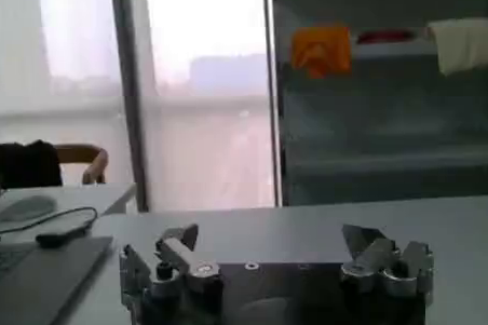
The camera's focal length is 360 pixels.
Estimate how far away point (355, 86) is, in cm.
146.7
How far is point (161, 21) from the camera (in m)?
1.682
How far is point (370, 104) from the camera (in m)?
1.478
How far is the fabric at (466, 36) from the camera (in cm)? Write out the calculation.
Real size ~ 14.8 cm
Edge pixels: (463, 19), (474, 67)
Apparent size = sqrt((474 - 463)**2 + (67 - 19)**2) = 49 px
Depth = focal length * real size / apparent size = 360 * 14.8 / 49 = 108.7 cm
